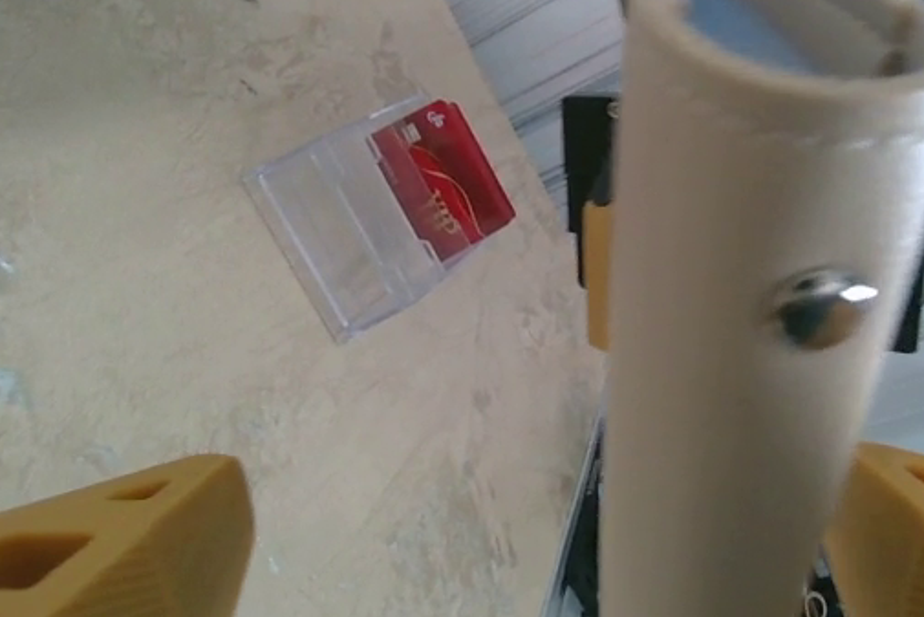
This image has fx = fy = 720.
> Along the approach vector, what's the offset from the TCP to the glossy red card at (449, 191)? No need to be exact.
34 centimeters along the approach axis.
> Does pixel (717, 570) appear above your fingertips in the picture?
No.
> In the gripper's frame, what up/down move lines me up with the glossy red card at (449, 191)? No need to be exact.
Shift 11 centimeters down.
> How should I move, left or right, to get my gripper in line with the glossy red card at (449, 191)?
Left.
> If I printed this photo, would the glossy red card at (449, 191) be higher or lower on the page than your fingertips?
The glossy red card at (449, 191) is higher in the photo.
